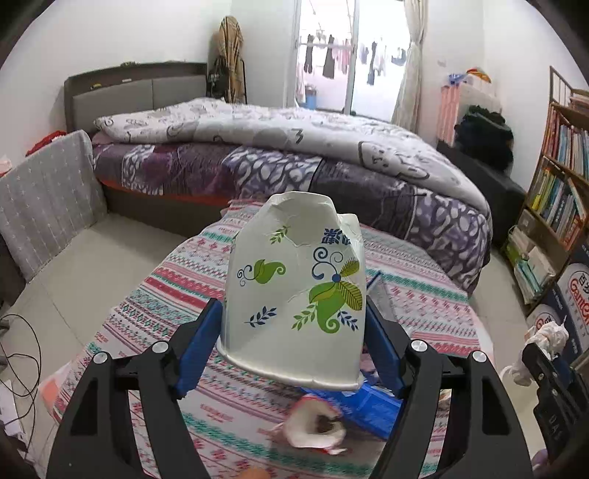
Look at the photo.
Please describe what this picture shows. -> Black and blue gripper jaws hold a white object with printed decorations above a cloth-covered surface in a bedroom, with a bed, a window and a bookshelf in the background.
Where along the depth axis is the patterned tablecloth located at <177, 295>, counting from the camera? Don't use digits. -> thirty-two centimetres
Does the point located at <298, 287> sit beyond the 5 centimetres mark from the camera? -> yes
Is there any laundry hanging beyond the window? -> Yes, several garments are hanging beyond the window.
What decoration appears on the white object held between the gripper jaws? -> It is decorated with green and blue leaf and swirl motifs.
